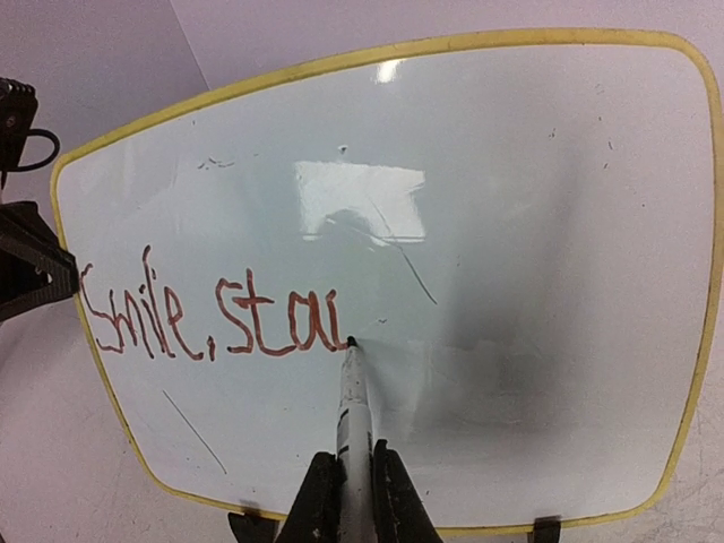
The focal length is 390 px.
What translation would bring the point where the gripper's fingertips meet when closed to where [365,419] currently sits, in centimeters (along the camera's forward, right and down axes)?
(1.1, 0.1, -1.0)

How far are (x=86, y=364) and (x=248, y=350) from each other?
0.286m

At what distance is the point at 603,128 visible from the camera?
0.099 m

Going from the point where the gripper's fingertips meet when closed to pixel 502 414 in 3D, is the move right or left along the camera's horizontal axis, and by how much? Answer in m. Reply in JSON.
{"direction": "right", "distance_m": 0.055}

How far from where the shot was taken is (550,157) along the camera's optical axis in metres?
0.107

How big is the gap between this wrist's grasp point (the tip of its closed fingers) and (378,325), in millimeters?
56

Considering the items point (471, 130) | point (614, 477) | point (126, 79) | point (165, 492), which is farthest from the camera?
point (126, 79)

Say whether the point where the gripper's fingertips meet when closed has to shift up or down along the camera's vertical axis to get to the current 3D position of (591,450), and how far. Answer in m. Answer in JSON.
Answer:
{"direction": "down", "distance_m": 0.023}

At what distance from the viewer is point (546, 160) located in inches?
4.25

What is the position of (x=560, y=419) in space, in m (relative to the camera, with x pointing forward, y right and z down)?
(0.131, 0.081, 0.057)

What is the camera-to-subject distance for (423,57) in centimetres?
10.7

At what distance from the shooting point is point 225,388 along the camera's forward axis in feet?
0.541

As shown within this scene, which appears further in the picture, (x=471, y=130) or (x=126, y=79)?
(x=126, y=79)

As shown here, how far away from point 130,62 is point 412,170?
0.683m

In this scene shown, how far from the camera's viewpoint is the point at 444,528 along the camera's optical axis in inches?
6.35

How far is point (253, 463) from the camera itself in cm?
17.6

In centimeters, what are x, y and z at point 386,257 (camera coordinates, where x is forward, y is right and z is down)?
(13.1, 1.1, -0.6)

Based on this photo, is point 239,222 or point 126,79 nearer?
point 239,222

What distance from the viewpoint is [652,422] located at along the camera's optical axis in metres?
0.121

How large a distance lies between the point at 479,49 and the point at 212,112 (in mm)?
95

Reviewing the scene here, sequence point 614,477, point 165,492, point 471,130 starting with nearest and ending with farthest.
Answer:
1. point 471,130
2. point 614,477
3. point 165,492

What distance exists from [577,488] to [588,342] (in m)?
0.076

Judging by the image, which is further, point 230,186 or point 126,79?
point 126,79

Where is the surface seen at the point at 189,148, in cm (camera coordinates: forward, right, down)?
(13.5, -6.3, -4.8)

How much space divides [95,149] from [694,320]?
26.0 cm

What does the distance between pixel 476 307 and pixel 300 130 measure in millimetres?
84

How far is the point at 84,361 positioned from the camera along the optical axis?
0.325 metres
